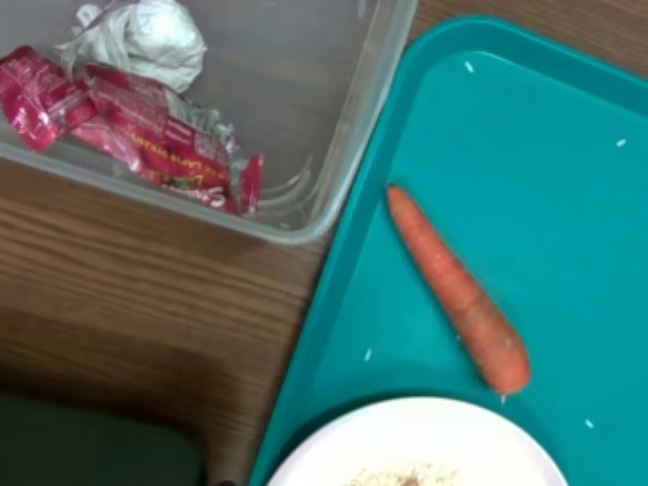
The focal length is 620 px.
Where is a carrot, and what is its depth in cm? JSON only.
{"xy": [460, 294], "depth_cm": 33.1}
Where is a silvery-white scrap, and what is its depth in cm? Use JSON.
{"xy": [145, 33], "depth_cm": 28.2}
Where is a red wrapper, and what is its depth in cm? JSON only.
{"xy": [119, 119], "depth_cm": 29.5}
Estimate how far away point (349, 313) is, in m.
0.343
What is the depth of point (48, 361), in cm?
32.6
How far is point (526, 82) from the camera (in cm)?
35.2
